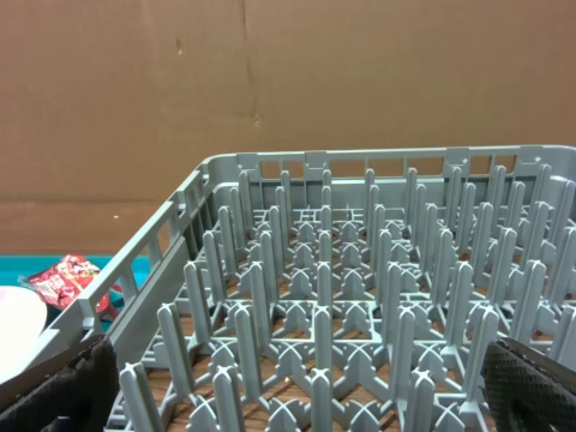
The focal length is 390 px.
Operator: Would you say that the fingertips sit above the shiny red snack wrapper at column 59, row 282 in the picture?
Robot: No.
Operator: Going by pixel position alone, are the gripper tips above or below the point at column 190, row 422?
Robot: In the image, the gripper tips are above the point at column 190, row 422.
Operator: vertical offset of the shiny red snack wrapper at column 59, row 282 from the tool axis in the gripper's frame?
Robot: Go 16.4 centimeters down.
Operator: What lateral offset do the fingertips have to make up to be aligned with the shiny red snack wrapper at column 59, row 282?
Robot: Estimate: 25.6 centimeters to the left.
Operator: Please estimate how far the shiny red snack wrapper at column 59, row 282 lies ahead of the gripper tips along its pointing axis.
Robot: Roughly 26.7 centimeters.
